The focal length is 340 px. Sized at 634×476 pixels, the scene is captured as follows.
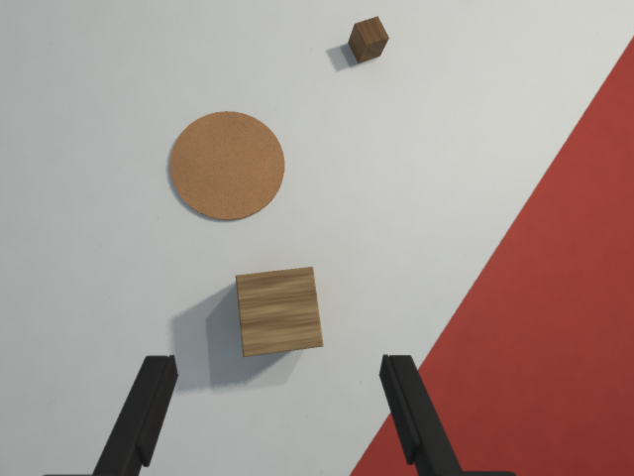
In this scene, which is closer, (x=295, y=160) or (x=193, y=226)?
(x=193, y=226)

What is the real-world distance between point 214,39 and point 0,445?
1.289 feet

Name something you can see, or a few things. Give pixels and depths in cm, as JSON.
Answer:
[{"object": "coaster", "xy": [227, 166], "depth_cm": 29.9}, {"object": "block", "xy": [278, 311], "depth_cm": 23.5}]

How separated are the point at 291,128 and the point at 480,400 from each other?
1006mm

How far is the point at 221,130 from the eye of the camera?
0.997ft

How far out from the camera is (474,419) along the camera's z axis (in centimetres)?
98.9

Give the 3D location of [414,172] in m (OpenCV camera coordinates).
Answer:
(0.091, -0.064, 0.335)

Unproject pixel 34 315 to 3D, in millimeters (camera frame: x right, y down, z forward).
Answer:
(-233, 63, 253)

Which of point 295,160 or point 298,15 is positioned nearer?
point 295,160

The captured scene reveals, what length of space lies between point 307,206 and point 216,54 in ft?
0.578

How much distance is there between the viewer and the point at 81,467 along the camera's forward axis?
0.796 ft

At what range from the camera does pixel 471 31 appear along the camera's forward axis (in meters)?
0.375

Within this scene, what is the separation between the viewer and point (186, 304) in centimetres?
27.7

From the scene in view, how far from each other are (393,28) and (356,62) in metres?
0.060

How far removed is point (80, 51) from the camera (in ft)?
0.975

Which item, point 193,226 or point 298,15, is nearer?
point 193,226

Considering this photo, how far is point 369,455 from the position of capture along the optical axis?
3.023 feet

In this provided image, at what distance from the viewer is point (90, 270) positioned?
26.7 cm
